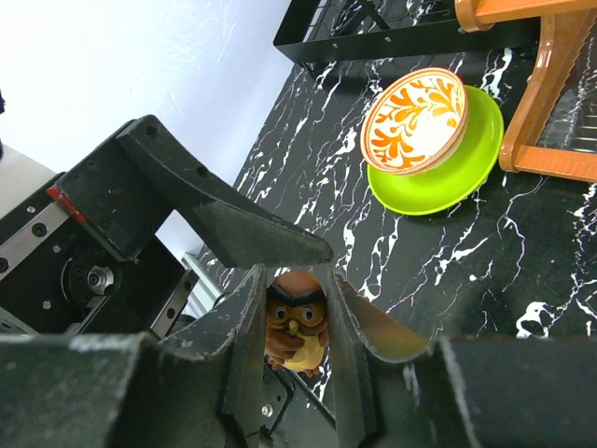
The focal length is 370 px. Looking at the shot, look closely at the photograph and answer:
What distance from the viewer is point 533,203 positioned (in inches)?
12.37

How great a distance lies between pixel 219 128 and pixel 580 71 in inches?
21.17

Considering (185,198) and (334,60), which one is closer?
(185,198)

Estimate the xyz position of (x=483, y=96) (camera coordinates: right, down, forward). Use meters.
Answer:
(0.180, -0.131, 0.360)

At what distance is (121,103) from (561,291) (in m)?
0.62

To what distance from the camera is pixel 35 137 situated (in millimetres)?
532

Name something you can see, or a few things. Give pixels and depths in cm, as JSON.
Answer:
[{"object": "brown owl toy", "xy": [297, 329], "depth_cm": 13.7}]

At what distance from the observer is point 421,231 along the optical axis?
1.252ft

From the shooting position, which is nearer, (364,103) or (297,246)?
(297,246)

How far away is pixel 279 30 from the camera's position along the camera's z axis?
1.989 ft

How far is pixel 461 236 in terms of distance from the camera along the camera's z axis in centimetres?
35.0

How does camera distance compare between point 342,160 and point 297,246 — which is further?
point 342,160

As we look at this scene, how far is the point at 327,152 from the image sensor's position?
0.53m

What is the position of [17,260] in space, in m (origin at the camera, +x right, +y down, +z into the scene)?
(-0.116, 0.013, 0.147)

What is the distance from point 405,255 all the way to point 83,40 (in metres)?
0.54

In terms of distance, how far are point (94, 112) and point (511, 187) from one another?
580mm

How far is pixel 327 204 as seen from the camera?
49.4 cm

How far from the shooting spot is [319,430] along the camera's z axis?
1.274 ft
